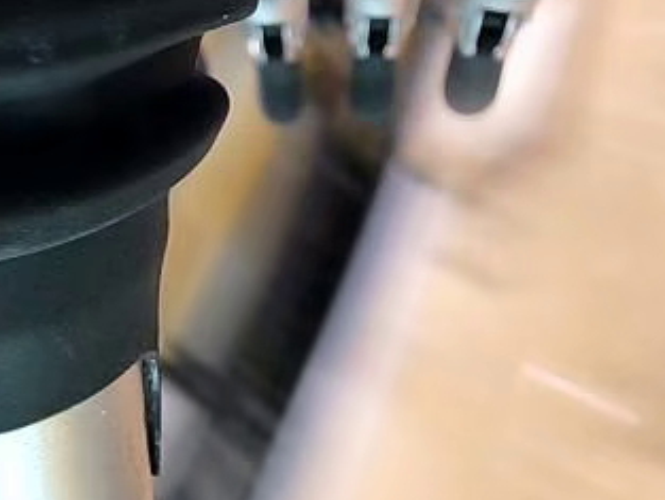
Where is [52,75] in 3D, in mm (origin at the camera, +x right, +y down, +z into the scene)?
(-23, -14, 50)

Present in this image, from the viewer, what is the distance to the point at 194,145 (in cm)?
6.7

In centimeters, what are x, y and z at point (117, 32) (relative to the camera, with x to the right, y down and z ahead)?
(-1.8, -1.8, 5.1)

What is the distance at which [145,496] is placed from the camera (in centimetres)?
9.5

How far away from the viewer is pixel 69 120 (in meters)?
0.057

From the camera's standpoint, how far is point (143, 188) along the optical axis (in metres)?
0.062

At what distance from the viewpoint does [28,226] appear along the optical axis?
55 millimetres

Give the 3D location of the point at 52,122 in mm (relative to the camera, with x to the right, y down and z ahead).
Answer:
(-25, -12, 56)

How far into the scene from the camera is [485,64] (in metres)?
0.162

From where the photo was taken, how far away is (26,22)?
0.046 m

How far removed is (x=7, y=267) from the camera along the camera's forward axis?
6.1 cm

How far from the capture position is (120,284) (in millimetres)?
71
